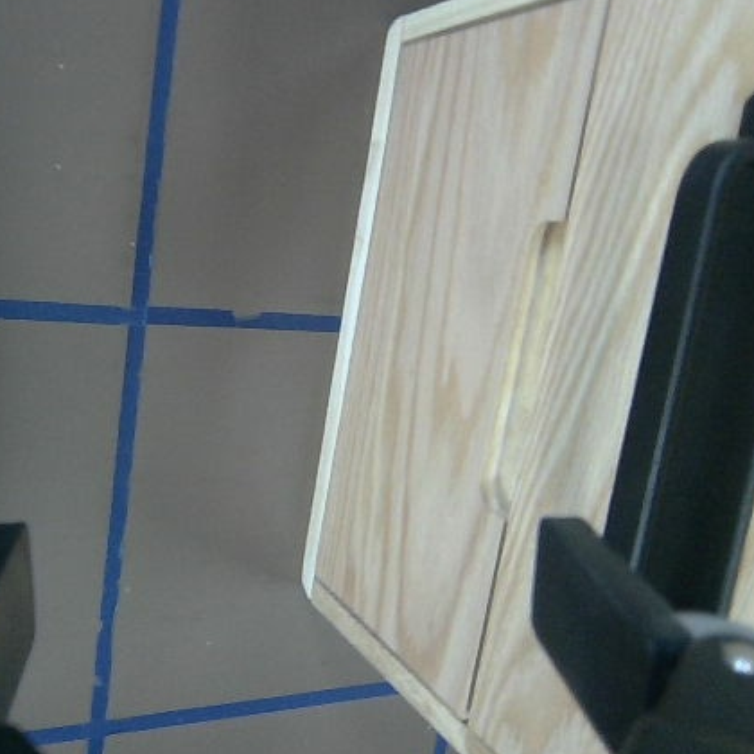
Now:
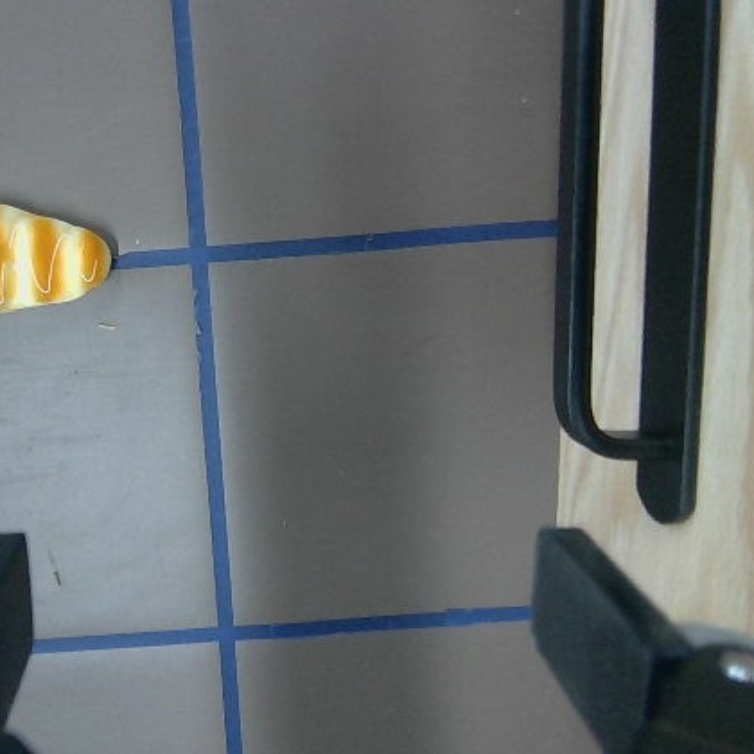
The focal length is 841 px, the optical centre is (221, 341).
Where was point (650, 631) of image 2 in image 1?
on the gripper
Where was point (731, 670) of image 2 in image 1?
on the gripper
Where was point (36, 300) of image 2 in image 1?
out of view
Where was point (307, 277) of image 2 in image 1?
out of view
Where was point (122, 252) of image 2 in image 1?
out of view
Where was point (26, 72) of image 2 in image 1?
out of view
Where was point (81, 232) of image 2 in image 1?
out of view
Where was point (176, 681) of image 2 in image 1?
out of view
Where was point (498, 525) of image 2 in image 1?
out of view
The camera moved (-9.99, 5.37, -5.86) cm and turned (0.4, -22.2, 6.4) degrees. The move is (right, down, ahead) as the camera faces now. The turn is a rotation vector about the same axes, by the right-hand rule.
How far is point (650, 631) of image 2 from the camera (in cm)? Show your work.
Same point in image 1: it moves with the camera, so can't triangulate
Estimated depth ≈ 10.9 cm
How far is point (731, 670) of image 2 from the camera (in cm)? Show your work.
Same point in image 1: it moves with the camera, so can't triangulate
Estimated depth ≈ 9.8 cm
